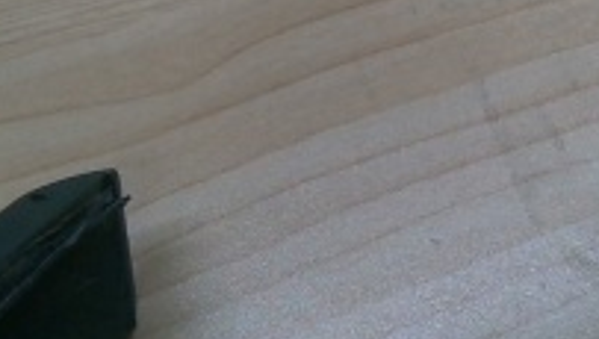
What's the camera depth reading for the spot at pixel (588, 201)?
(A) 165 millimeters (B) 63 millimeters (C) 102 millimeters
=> (C)
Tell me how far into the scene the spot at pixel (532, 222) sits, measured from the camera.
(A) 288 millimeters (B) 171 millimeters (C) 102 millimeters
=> (C)
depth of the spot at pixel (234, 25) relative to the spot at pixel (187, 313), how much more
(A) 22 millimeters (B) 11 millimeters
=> (A)
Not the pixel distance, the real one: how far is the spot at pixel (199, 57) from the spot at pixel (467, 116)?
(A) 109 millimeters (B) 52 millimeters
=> (B)
